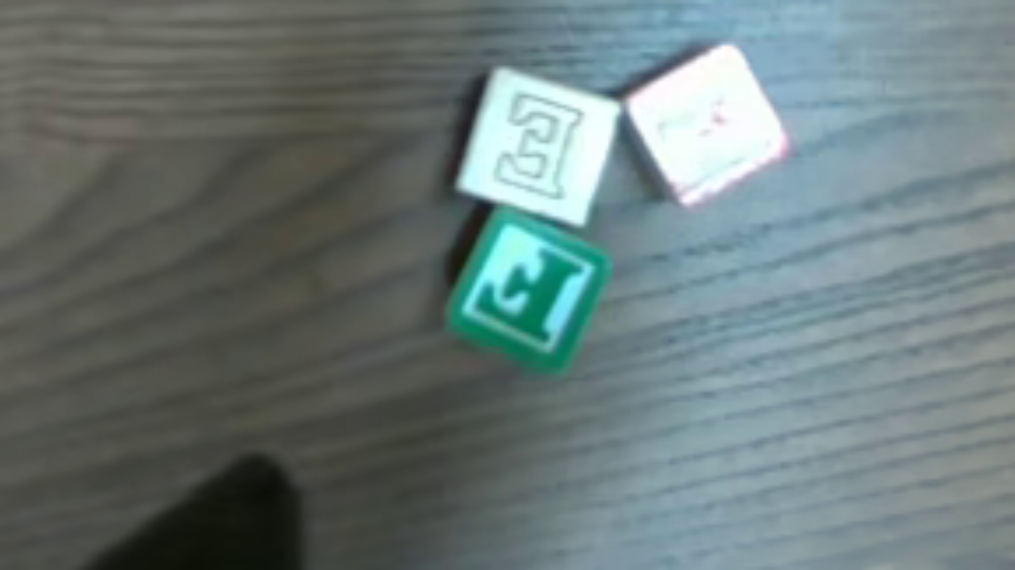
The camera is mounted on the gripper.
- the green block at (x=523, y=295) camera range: 25.7 cm.
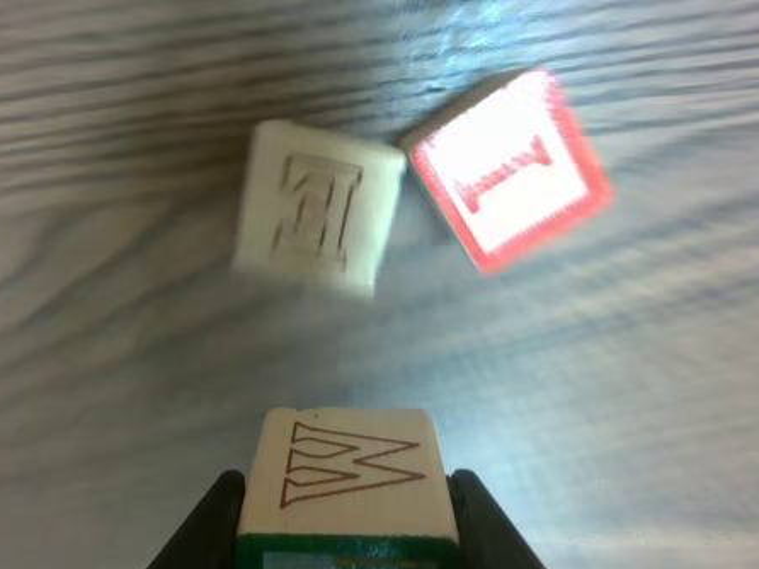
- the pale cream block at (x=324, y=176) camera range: 11.1 cm.
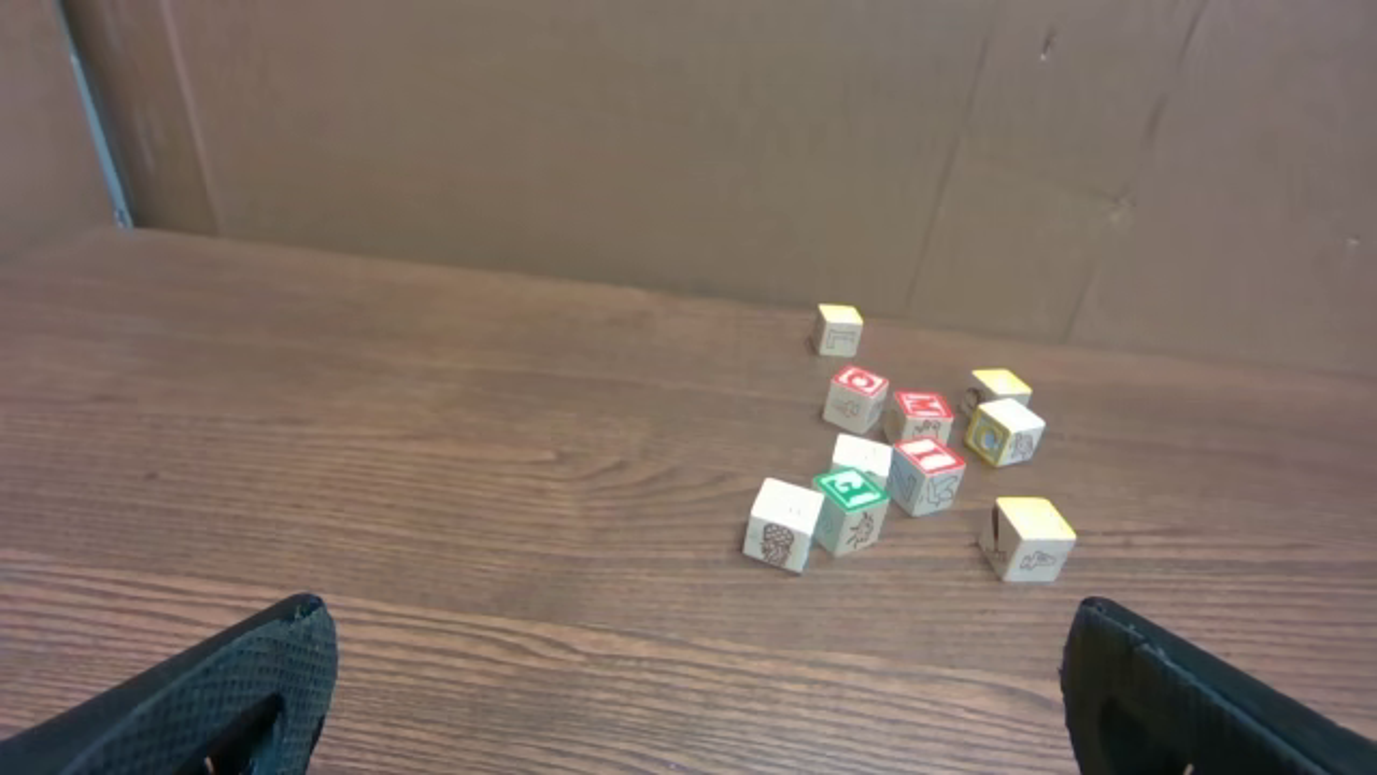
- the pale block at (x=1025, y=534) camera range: 33.7 cm.
